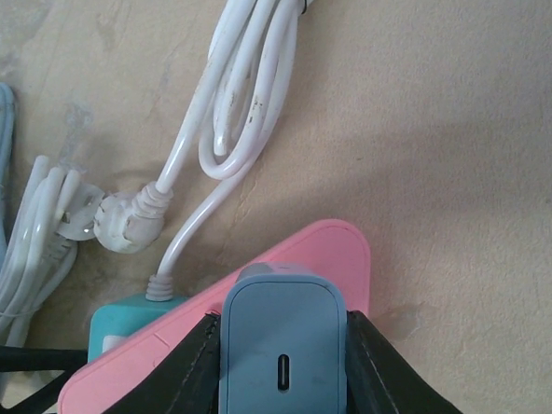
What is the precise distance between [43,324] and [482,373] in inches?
10.67

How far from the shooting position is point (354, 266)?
135 millimetres

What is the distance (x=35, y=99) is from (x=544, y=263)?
340 millimetres

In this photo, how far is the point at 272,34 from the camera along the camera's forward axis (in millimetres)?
155

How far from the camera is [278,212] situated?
184 mm

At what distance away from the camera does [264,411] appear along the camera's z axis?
0.256ft

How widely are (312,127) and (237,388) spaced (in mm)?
130

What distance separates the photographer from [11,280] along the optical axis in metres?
0.219

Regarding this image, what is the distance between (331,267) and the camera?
0.136 metres

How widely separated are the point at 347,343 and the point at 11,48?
36.3 cm

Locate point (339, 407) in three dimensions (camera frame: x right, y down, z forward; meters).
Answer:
(0.014, 0.044, 0.079)

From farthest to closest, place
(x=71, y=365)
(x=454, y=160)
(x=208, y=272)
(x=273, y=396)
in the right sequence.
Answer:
(x=71, y=365) → (x=208, y=272) → (x=454, y=160) → (x=273, y=396)

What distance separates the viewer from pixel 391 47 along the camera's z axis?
0.165 meters

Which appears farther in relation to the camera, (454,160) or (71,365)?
(71,365)

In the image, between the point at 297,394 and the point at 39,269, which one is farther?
the point at 39,269

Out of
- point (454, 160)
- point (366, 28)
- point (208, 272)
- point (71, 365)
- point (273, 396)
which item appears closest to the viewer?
point (273, 396)

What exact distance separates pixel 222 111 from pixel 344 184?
6.4cm

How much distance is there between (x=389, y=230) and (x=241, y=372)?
102 millimetres

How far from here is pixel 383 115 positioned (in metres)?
0.164

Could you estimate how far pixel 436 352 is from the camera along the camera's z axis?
0.147 metres

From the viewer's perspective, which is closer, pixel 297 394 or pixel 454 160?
pixel 297 394

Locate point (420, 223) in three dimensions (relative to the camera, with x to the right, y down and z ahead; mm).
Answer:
(62, 7, 154)

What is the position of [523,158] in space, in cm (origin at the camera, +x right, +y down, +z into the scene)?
(9.6, -1.9, 13.9)
